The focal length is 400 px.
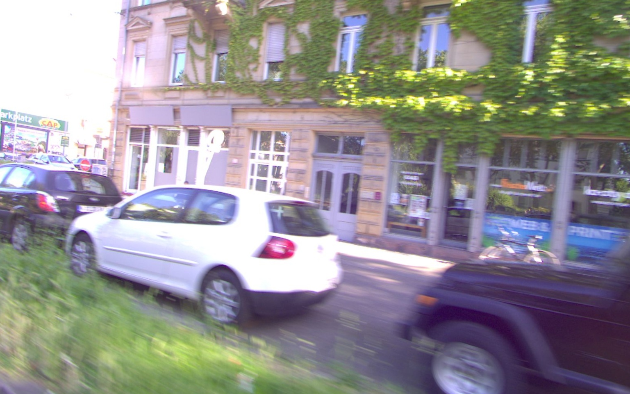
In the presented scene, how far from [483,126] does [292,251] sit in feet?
26.8

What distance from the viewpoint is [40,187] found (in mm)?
6692

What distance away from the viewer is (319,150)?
14119 mm

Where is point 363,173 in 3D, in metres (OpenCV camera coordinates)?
(1.53, -0.70, 12.56)

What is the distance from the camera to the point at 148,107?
17695 millimetres

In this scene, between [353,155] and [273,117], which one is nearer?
[353,155]

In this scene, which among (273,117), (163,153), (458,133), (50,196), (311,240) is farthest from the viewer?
(163,153)

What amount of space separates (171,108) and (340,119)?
7924mm

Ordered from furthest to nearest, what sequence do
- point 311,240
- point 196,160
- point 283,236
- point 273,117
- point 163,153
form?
point 163,153, point 196,160, point 273,117, point 311,240, point 283,236

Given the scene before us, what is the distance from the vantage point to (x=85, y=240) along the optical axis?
5.51 meters

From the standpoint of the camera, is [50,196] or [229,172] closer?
[50,196]

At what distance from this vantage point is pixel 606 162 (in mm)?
15132

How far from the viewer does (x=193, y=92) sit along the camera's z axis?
16.6 metres

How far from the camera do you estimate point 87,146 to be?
163 ft

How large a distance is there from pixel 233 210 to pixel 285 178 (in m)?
9.40

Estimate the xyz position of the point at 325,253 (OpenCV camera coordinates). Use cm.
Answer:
(12, 65, 478)

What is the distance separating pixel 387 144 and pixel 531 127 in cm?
387

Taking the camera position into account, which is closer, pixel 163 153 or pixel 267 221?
pixel 267 221

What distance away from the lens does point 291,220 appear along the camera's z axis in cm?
460

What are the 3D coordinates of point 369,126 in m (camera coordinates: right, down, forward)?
(1.68, -2.07, 12.43)

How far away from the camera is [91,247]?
17.7 ft

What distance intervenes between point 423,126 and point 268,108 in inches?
222

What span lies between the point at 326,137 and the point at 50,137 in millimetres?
38361
